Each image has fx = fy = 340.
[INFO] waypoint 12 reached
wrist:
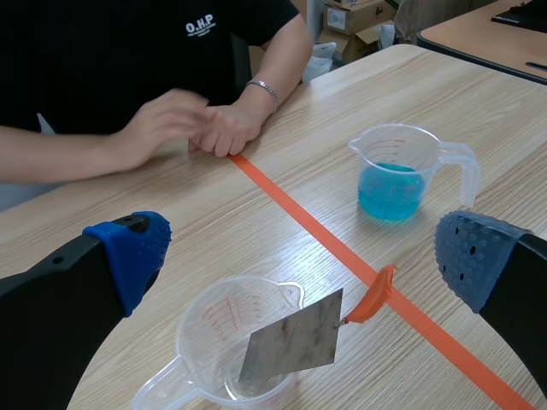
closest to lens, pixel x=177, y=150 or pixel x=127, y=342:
pixel x=127, y=342
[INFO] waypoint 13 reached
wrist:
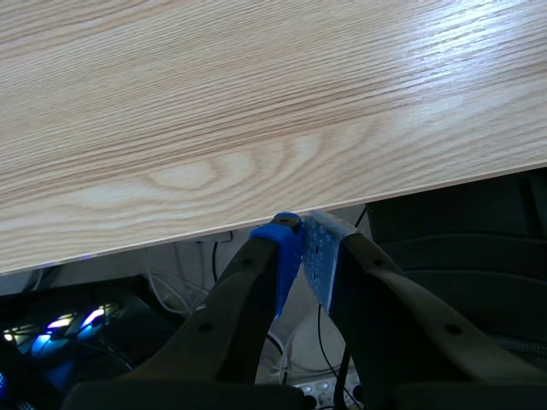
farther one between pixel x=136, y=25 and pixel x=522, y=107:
pixel x=136, y=25
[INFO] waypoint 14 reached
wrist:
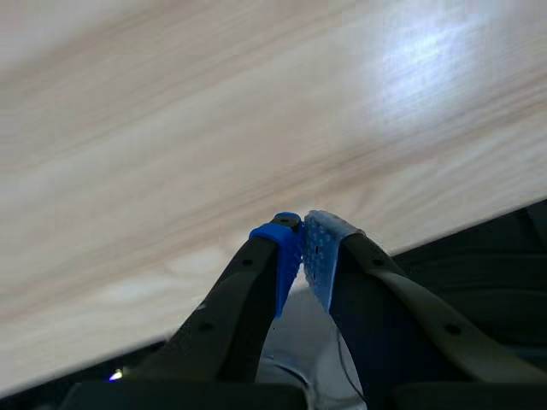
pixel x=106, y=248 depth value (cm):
19
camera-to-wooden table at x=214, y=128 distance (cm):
19
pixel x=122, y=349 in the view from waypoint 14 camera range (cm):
18
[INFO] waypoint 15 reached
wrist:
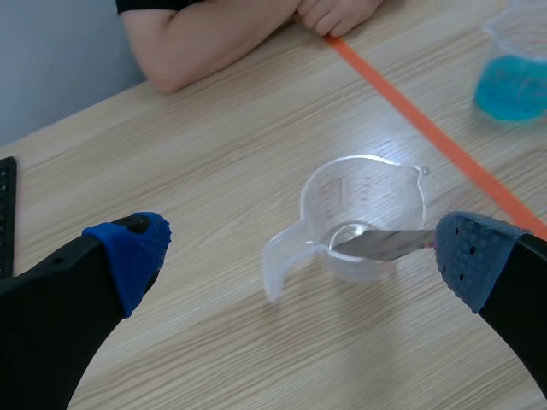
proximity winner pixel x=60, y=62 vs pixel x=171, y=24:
pixel x=171, y=24
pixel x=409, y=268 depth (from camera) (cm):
31
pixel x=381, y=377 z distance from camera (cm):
27
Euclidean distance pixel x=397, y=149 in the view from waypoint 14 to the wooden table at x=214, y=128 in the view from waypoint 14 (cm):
10
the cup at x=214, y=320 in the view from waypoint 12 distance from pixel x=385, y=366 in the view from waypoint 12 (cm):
15
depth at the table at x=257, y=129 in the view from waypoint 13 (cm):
16
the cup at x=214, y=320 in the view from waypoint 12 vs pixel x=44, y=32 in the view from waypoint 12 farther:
pixel x=44, y=32 in the view from waypoint 12
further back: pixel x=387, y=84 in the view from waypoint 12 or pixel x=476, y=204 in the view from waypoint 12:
pixel x=387, y=84 in the view from waypoint 12
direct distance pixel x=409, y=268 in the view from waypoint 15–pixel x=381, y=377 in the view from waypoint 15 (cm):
10
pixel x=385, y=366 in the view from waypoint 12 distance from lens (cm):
29
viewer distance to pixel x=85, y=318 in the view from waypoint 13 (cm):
80
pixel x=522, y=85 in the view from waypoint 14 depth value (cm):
16
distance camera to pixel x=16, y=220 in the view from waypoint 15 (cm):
42
